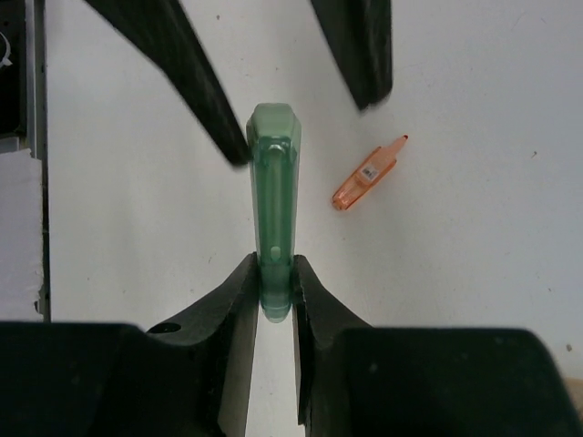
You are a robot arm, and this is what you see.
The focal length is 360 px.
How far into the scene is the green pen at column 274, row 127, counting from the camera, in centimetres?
roughly 8.8 centimetres
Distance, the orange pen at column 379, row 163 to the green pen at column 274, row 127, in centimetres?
roughly 30.7 centimetres
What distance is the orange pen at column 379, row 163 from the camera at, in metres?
roughly 0.376 metres
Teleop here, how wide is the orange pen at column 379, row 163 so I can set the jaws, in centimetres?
roughly 2.5 centimetres
